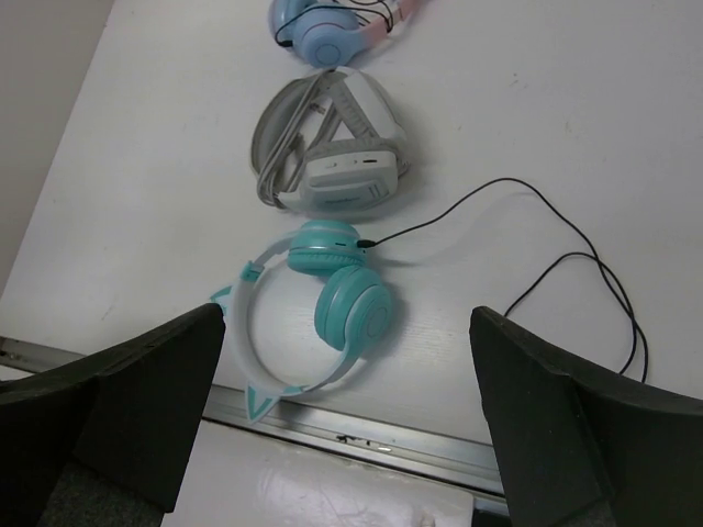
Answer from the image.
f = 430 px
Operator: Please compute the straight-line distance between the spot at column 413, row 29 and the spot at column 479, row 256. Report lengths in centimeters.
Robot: approx 33.7 centimeters
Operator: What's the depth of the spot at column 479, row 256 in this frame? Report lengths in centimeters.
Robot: 45.9 centimeters, roughly.
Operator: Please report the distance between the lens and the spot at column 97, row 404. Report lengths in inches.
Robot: Maybe 3.1 inches.
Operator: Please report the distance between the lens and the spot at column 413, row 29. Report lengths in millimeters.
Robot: Its depth is about 580 millimeters.
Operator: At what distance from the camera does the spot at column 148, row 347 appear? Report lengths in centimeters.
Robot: 10.0 centimeters.
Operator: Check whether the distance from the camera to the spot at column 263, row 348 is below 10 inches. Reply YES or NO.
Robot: NO
